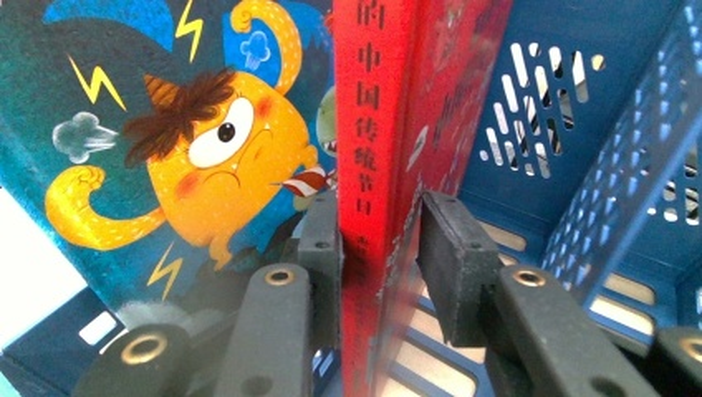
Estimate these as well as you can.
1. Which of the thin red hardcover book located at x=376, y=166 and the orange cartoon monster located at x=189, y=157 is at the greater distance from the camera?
The orange cartoon monster
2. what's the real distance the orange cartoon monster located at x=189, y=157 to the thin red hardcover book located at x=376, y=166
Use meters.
Approx. 0.103 m
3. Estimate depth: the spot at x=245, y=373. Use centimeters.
Approx. 4.8 cm
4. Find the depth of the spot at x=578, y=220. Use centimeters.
Approx. 18.1 cm
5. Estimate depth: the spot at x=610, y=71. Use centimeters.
Approx. 18.8 cm
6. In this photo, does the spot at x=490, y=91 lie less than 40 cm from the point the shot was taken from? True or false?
True
